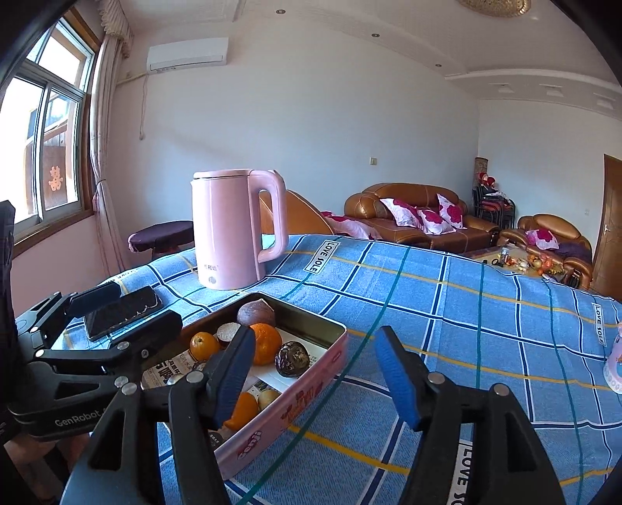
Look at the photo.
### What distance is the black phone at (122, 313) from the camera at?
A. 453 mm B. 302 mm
B

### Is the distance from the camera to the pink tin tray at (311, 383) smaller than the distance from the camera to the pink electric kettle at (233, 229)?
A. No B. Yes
B

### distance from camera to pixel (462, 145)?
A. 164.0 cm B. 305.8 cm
B

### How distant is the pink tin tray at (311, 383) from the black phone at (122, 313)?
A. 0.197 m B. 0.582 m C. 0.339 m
C

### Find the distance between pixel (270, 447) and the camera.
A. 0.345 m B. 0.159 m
B

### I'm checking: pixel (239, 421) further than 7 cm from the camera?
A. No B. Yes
B

